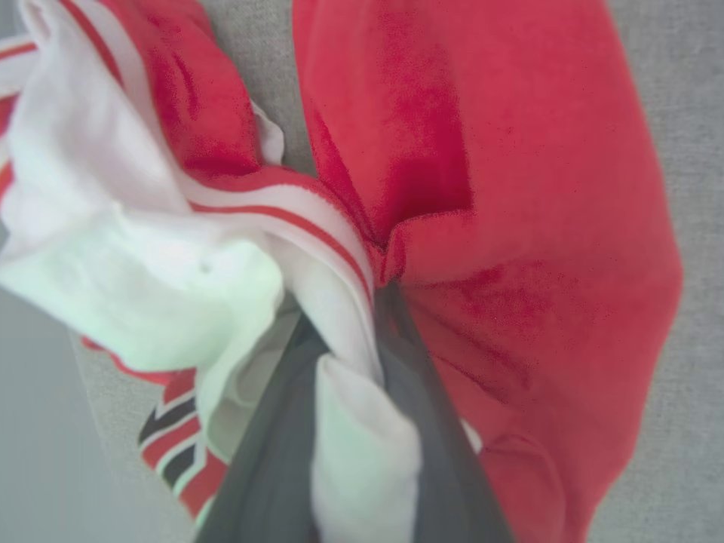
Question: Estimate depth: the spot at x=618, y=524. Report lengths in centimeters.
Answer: 14.9 cm

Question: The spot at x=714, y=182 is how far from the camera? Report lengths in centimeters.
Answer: 10.7 cm

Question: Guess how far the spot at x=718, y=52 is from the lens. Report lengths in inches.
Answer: 3.9 in

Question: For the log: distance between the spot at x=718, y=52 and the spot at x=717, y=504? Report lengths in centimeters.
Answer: 16.6 cm

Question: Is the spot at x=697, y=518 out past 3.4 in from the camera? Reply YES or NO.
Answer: YES

